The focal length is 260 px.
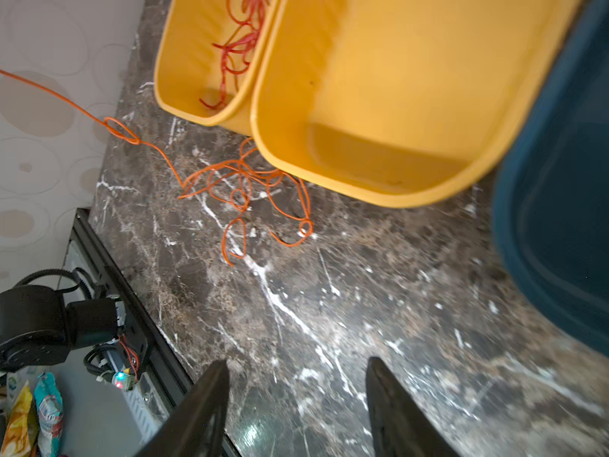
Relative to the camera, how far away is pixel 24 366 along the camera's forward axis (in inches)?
11.61

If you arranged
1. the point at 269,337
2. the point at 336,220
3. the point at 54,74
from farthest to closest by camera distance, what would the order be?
the point at 54,74
the point at 269,337
the point at 336,220

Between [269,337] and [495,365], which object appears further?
[269,337]

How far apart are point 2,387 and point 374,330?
80.5 cm

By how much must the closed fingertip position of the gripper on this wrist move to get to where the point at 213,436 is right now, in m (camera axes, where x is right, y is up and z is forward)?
(-0.025, -0.012, -0.014)

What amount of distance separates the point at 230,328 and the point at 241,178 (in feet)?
0.512

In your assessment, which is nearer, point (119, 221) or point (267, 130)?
point (267, 130)

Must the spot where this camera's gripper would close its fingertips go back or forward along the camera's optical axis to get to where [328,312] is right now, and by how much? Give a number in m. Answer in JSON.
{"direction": "forward", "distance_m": 0.122}

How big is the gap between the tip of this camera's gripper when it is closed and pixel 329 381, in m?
0.138

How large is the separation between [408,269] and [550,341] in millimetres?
80

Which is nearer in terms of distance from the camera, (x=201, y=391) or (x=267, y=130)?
(x=201, y=391)

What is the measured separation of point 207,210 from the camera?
31.4cm

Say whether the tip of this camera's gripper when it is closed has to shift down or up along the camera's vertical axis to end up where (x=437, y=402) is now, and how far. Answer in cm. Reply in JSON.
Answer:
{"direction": "down", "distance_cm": 5.7}

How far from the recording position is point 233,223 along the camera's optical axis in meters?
0.286

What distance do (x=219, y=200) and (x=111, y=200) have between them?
0.314 metres

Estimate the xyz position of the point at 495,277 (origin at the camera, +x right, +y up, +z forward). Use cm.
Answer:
(11.6, -2.8, 15.9)

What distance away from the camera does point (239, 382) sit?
266 millimetres

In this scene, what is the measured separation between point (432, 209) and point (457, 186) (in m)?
0.068

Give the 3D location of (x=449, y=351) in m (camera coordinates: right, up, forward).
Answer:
(0.094, -0.075, 0.169)

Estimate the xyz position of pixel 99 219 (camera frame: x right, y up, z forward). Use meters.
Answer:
(-0.405, 0.016, 0.492)

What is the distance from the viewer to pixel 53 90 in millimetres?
457

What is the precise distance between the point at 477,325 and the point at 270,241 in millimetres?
176

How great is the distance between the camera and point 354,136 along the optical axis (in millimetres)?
212

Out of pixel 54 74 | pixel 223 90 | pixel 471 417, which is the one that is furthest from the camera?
pixel 54 74

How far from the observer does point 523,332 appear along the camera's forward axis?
0.494 ft

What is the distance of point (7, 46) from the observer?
1.307 feet

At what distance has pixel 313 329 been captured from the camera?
223 millimetres
